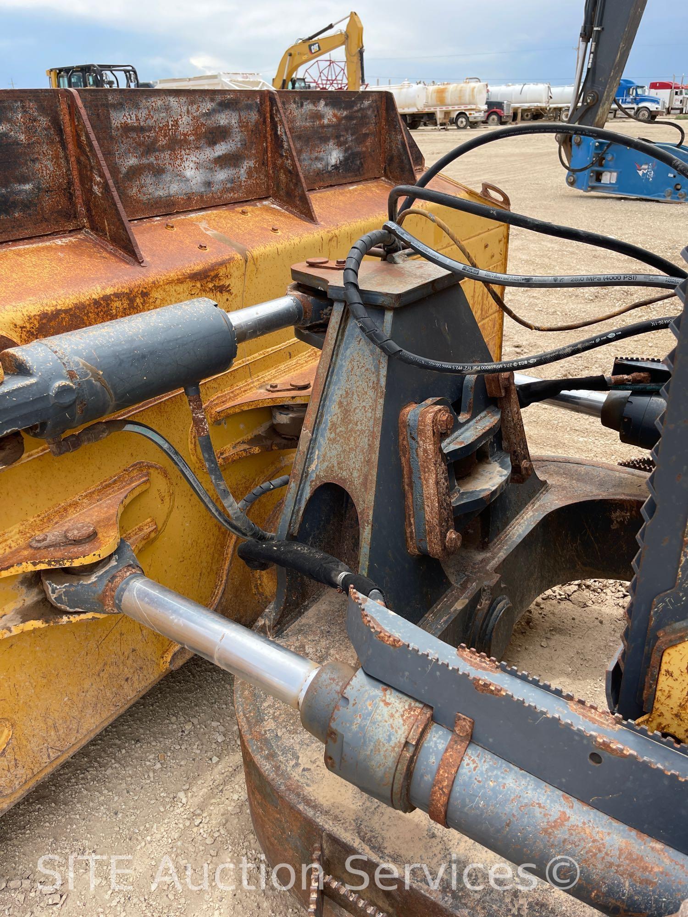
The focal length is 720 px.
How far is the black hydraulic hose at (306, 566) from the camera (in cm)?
161.2
